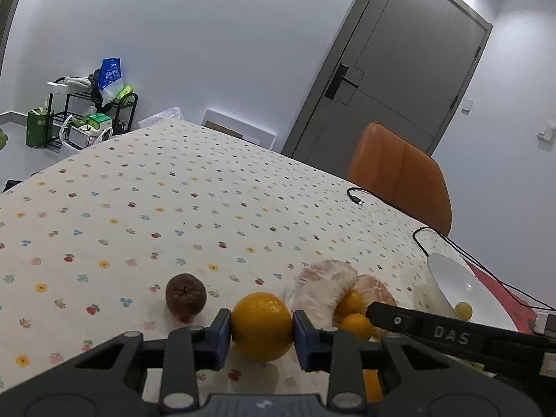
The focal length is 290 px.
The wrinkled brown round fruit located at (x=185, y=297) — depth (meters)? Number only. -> 0.16
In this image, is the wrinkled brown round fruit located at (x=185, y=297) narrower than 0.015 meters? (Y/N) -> N
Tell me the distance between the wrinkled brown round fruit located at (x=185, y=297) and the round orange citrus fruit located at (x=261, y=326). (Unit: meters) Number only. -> 0.05
